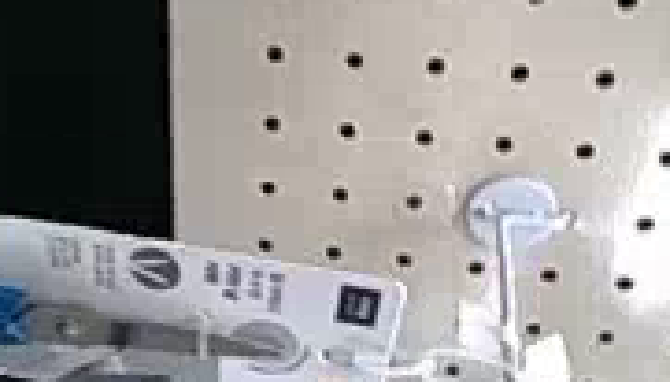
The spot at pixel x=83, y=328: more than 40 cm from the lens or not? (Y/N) N.
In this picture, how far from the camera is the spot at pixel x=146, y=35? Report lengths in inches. ~13.1 in.
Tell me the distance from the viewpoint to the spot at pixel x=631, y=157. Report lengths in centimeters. ~31.5 cm.
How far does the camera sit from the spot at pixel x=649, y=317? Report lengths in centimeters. ~35.4 cm.
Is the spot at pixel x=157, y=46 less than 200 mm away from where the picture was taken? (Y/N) N.
